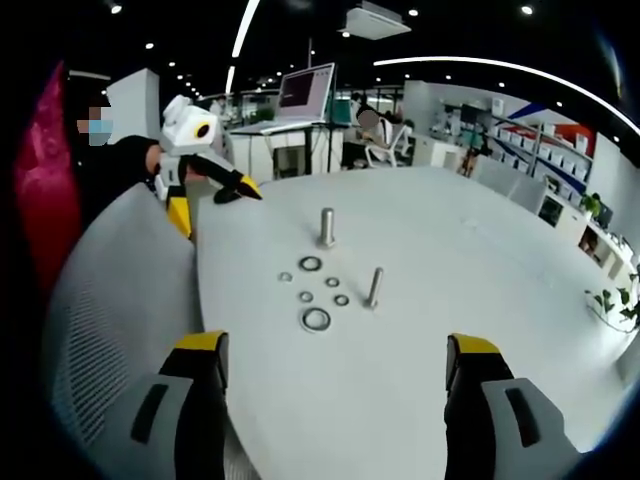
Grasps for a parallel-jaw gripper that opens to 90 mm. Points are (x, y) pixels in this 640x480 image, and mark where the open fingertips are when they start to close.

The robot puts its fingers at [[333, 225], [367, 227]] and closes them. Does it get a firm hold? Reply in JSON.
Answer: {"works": false, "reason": "finger_hits_object"}

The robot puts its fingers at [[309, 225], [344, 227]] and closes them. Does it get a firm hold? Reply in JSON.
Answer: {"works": true}

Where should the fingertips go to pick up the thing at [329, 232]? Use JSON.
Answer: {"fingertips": [[310, 226], [344, 227]]}

